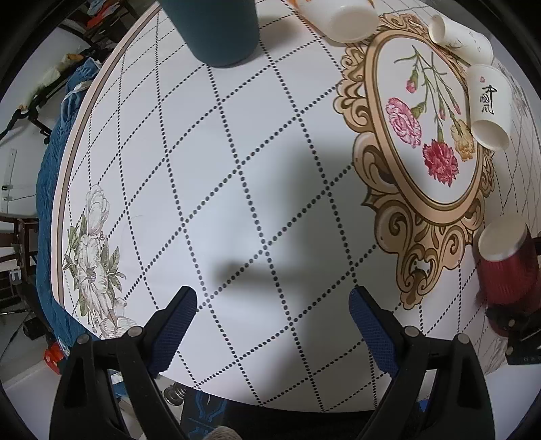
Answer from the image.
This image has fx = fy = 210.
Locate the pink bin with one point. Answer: I can't spot any pink bin.
Point to a patterned tablecloth. Answer: x=236, y=202
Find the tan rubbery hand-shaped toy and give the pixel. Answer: I can't spot any tan rubbery hand-shaped toy.
